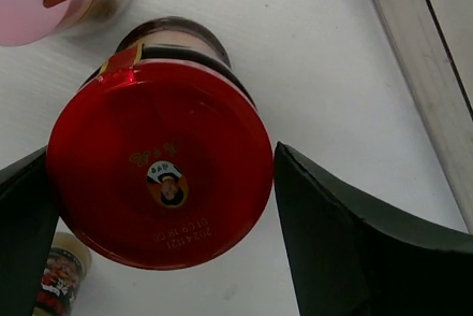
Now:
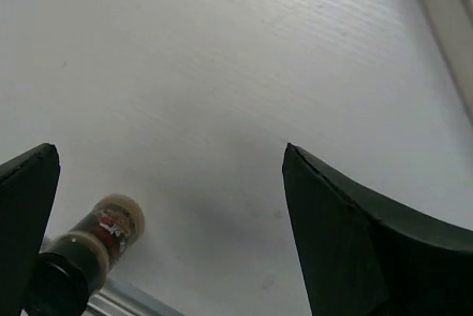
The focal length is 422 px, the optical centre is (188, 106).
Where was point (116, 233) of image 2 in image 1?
[63, 291]
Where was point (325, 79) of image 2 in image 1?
[276, 86]
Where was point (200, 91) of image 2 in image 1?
hidden
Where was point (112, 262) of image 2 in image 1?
out of view
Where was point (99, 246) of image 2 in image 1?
out of view
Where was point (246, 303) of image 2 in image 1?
[209, 315]
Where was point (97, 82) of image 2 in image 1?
[9, 113]
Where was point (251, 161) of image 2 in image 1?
hidden
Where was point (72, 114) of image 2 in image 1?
out of view
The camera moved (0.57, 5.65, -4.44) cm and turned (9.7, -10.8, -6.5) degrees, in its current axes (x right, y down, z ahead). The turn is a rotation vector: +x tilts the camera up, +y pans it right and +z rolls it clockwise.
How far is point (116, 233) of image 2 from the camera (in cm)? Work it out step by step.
Same point in image 1: (63, 291)
Lens distortion: small
With the camera's turn undone = (63, 291) rotated by (-9.7, 10.8, 6.5) degrees = (114, 361)
Shift in y = 361 - 233 = 128 px
Pixels from centre = 361 - 106 = 255 px
Depth = (focal length * move down - pixels from centre * move ahead) / shift = (422 * 5.65 - 255 * (-4.44)) / 128 = (2384.3 - (-1132.2)) / 128 = 3516.5 / 128 = 27.5 cm
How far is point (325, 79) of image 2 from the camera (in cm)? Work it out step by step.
Same point in image 1: (276, 86)
Lens distortion: small
With the camera's turn undone = (276, 86) rotated by (-9.7, 10.8, 6.5) degrees = (362, 174)
Shift in y = 174 - 79 = 95 px
Pixels from centre = 174 - 106 = 68 px
Depth = (focal length * move down - pixels from centre * move ahead) / shift = (422 * 5.65 - 68 * (-4.44)) / 95 = (2384.3 - (-301.92)) / 95 = 2686.22 / 95 = 28.3 cm
